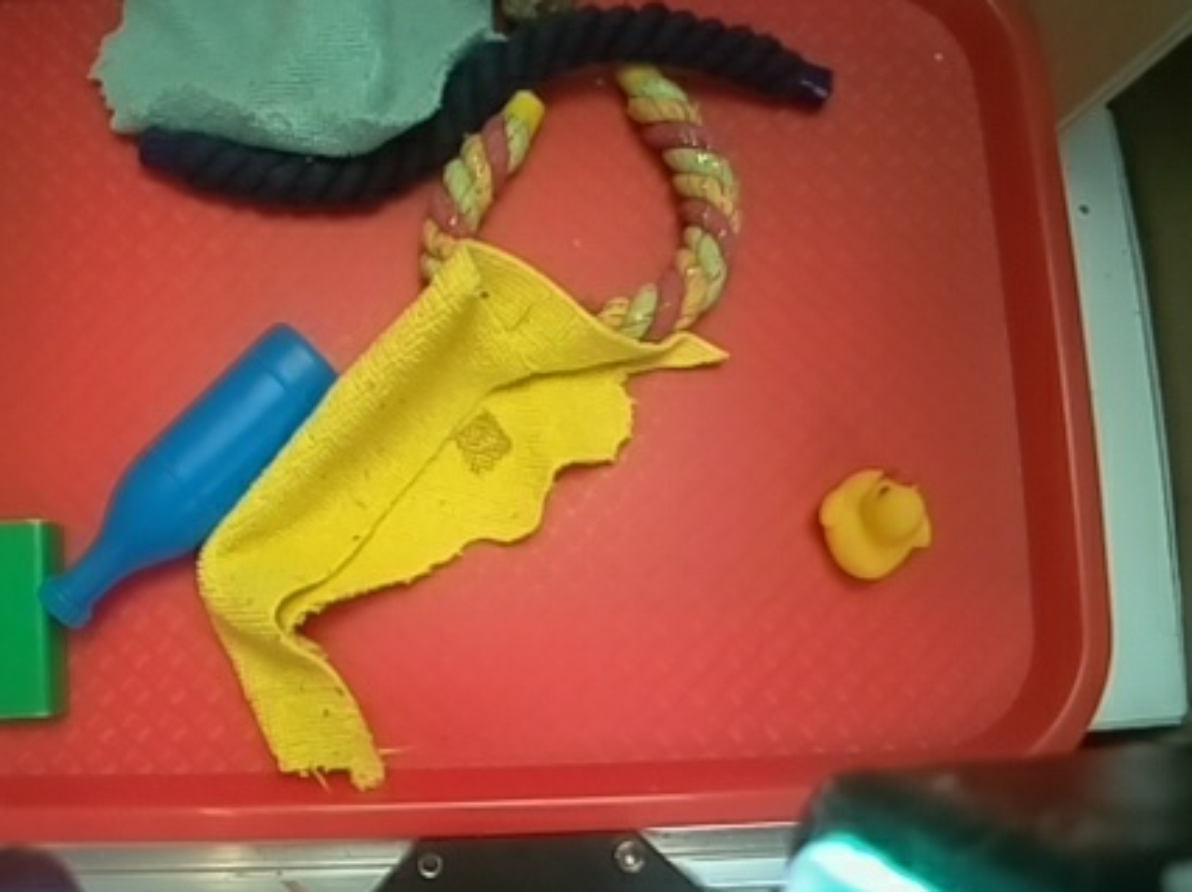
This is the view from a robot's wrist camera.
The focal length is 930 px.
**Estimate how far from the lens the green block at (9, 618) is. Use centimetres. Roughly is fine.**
Around 27 centimetres.

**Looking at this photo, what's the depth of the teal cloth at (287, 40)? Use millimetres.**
Around 281 millimetres.

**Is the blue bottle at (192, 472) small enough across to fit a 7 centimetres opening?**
Yes.

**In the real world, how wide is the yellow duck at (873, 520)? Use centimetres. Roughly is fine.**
Around 3 centimetres.

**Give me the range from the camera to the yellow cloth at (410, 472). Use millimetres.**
Around 283 millimetres.

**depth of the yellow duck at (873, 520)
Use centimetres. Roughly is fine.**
Around 28 centimetres.

